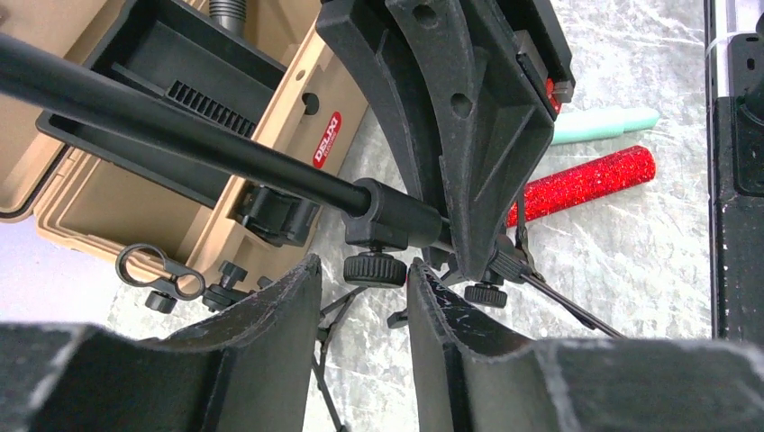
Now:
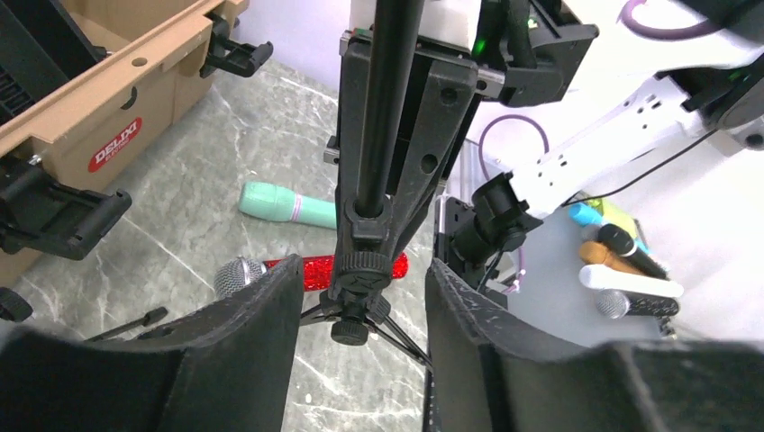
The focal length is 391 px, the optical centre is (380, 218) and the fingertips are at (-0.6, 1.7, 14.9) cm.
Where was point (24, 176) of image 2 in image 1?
[259, 197]
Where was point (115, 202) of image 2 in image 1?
[309, 200]
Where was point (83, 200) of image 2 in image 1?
[298, 200]
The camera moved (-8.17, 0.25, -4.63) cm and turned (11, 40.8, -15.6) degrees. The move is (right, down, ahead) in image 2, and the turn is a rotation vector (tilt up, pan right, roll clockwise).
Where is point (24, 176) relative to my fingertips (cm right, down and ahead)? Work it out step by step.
In image 1: (259, 197)
Lens distortion: small
Corrected for the turn = (259, 197) rotated by (-11, -40.8, 15.6) degrees = (-229, 172)
Parallax in x = -229 − 24 = -253 px
Pixels from centre = -229 − 380 = -609 px
Depth = (focal length × move right − pixels from centre × move ahead) / parallax = (391 × (-8.17) − (-609) × (-4.63)) / (-253) = (-3194.47 − 2819.67) / (-253) = -6014.14 / (-253) = 23.8 cm
Right of the camera ≈ -22.0 cm
Down from the camera ≈ -2.6 cm
From the fingertips = (right, down, depth) − fingertips = (-22.0, -2.6, 23.8) − (-0.6, 1.7, 14.9) = (-21.4, -4.3, 8.9) cm
Would closing now pinch that exact spot? no
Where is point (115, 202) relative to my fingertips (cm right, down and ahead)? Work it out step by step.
In image 1: (309, 200)
Lens distortion: small
Corrected for the turn = (309, 200) rotated by (-11, -40.8, 15.6) degrees = (-100, 206)
Parallax in x = -100 − 115 = -215 px
Pixels from centre = -100 − 380 = -480 px
Depth = (focal length × move right − pixels from centre × move ahead) / parallax = (391 × (-8.17) − (-480) × (-4.63)) / (-215) = (-3194.47 − 2222.4) / (-215) = -5416.87 / (-215) = 25.2 cm
Right of the camera ≈ -17.3 cm
Down from the camera ≈ -1.1 cm
From the fingertips = (right, down, depth) − fingertips = (-17.3, -1.1, 25.2) − (-0.6, 1.7, 14.9) = (-16.7, -2.8, 10.3) cm
Would closing now pinch that exact spot? no
